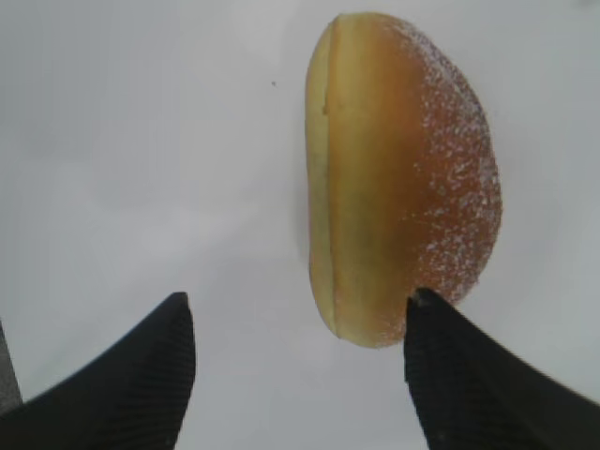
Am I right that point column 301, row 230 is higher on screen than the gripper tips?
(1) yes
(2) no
(1) yes
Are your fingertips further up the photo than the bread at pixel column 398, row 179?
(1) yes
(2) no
(2) no
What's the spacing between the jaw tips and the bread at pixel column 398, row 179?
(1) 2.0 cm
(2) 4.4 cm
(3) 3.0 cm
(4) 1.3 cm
(2) 4.4 cm
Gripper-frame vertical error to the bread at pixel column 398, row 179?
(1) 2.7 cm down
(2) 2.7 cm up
(2) 2.7 cm up
